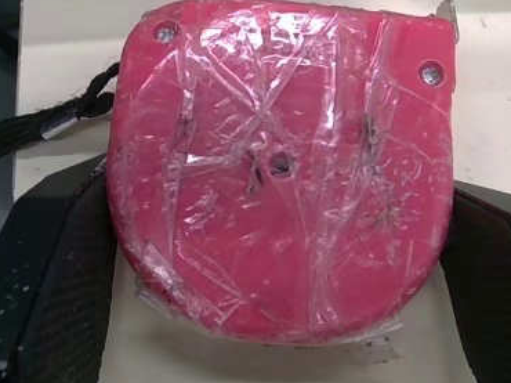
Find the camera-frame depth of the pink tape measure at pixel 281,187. The depth is 8.3 cm.
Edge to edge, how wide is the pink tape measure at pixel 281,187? About 5.5 cm across.
